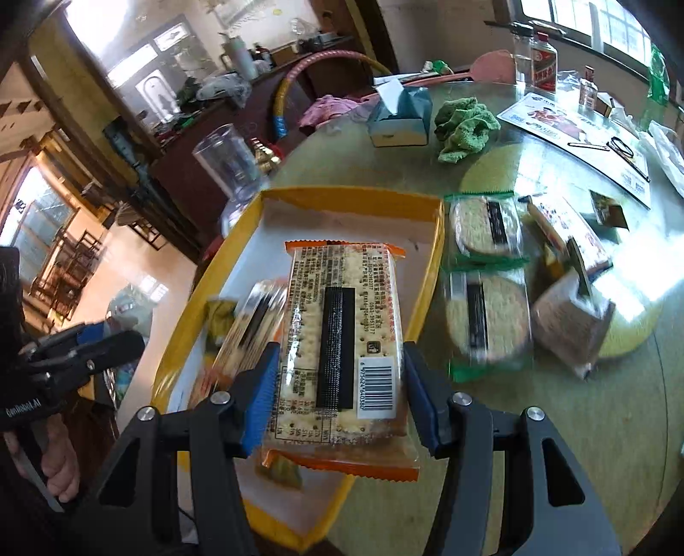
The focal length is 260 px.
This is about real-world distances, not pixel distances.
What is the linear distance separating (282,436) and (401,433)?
4.6cm

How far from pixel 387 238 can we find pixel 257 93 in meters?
1.158

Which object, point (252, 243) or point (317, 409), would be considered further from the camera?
point (252, 243)

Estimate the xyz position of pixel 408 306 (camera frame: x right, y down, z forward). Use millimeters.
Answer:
(58, 20, 217)

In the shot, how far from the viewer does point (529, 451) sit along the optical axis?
0.046m

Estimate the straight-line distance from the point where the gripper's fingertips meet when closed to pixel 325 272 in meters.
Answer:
0.042

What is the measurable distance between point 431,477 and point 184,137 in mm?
1296

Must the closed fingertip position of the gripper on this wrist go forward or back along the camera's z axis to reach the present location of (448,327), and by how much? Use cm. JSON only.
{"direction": "forward", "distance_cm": 6.9}

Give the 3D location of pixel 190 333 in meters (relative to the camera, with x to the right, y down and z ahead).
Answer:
(-0.171, 0.059, 0.264)

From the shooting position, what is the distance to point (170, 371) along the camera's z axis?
24.2cm

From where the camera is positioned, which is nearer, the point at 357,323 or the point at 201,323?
the point at 357,323

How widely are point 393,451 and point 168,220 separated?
1.354 m

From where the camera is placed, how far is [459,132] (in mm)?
285

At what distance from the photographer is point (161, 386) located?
0.228 metres

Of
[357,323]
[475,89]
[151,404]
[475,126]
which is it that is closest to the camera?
[357,323]

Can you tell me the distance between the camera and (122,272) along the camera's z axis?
2170mm

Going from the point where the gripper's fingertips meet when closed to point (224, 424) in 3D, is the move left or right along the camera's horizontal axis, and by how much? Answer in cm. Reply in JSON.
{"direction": "left", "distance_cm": 3.5}

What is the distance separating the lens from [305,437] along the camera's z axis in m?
0.088

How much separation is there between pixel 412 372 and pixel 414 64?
1935mm

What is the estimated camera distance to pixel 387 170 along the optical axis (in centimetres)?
33.3

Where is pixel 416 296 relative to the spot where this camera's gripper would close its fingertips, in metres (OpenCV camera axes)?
(0.065, -0.024, 0.089)

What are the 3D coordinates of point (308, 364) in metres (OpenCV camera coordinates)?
(-0.013, 0.034, 0.105)

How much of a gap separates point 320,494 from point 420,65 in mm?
2026

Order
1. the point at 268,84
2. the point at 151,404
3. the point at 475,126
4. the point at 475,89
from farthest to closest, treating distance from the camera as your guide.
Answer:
the point at 268,84
the point at 475,89
the point at 475,126
the point at 151,404

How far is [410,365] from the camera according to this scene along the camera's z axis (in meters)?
0.096

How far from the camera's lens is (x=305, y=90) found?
3.496 ft

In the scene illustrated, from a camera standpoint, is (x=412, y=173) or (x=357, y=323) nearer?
(x=357, y=323)
